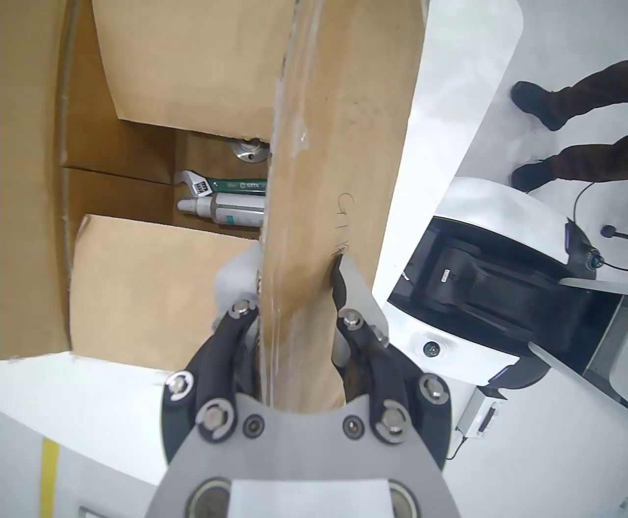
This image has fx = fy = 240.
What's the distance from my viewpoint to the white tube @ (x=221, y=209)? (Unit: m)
0.285
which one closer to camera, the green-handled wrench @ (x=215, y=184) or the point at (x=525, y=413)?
green-handled wrench @ (x=215, y=184)
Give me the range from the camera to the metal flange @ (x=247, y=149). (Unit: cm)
28.7
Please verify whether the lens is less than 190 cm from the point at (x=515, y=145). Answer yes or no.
Yes.
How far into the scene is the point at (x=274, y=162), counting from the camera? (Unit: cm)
9.1
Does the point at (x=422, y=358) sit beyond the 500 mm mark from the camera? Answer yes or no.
Yes.
